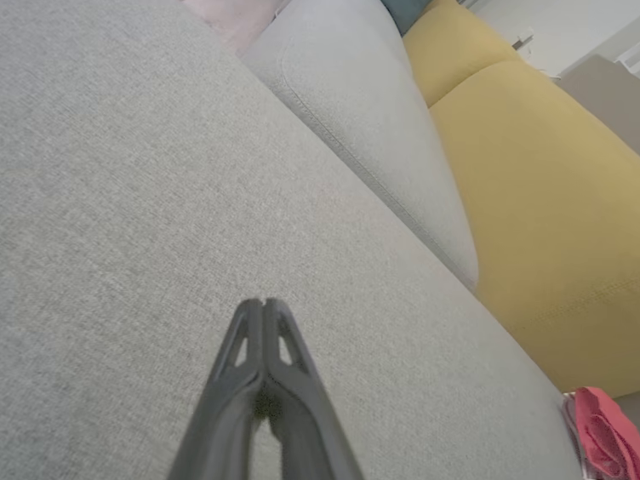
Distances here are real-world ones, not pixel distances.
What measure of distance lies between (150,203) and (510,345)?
47.4 cm

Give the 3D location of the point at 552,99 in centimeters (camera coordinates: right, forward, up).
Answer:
(61.2, 121.6, 37.2)

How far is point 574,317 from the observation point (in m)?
0.746

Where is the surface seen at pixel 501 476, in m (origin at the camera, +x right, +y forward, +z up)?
(0.135, 0.313, -0.176)

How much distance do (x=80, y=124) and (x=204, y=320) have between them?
113 millimetres

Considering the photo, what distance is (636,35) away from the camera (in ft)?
5.655

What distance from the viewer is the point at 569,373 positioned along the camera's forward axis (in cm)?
80.8

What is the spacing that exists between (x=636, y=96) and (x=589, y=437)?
1.336 m

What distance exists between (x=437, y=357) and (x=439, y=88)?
62.88 inches

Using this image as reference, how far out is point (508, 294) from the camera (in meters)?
0.819

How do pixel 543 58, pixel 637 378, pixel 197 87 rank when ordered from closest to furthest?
pixel 197 87 → pixel 637 378 → pixel 543 58

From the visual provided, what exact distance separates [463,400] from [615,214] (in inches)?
24.88

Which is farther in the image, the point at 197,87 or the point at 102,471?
the point at 197,87

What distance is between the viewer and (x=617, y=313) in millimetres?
728

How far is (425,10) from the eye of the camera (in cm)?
262.8

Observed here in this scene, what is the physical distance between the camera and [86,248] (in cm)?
15.9

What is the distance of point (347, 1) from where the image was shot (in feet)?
4.786

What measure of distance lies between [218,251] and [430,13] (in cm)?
277.7

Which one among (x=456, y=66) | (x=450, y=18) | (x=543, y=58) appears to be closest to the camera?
(x=456, y=66)

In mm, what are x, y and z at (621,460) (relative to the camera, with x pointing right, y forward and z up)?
(322, 459, -236)

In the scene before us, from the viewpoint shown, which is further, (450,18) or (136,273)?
(450,18)

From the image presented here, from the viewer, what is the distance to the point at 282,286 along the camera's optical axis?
23.9 cm
